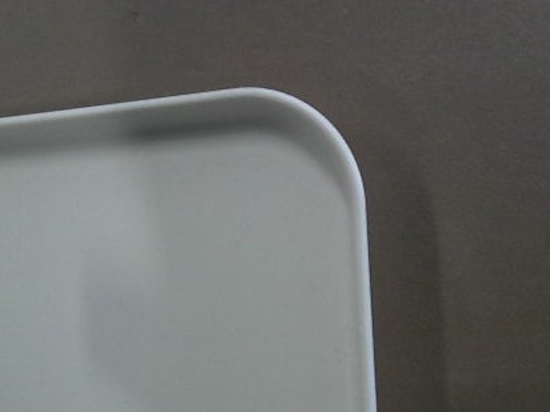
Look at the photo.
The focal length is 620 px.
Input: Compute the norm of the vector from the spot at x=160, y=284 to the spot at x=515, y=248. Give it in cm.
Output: 11.2 cm.
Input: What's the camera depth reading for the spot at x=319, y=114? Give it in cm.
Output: 18.9 cm.
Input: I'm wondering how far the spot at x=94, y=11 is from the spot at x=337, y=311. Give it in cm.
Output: 13.4 cm.
